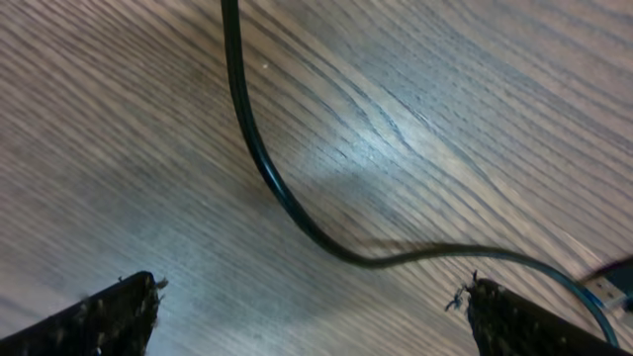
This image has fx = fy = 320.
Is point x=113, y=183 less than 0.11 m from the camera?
no
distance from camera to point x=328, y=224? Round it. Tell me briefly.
Approximately 0.15 m.
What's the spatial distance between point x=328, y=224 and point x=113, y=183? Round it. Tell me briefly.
It comes to 0.10 m.
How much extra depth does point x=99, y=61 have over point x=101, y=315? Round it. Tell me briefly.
Estimated 0.06 m.
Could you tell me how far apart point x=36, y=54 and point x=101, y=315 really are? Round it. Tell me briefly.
Best guess: 0.12 m.
